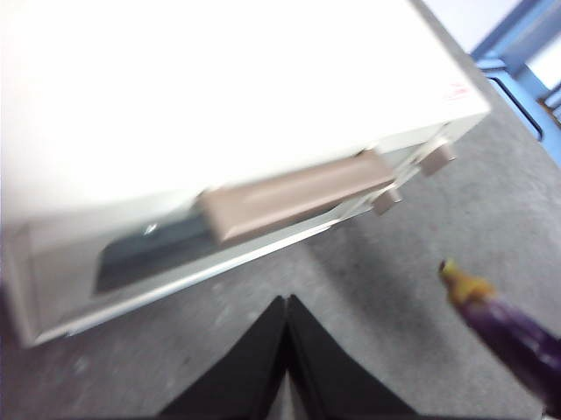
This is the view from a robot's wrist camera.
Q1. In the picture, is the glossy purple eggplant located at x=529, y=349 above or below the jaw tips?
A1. Below.

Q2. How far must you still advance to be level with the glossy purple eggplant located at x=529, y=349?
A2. 5.1 inches.

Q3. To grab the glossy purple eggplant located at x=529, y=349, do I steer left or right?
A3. Right.

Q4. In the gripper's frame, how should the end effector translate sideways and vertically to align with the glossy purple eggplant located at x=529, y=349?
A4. Right by 6.8 inches / down by 4.9 inches.

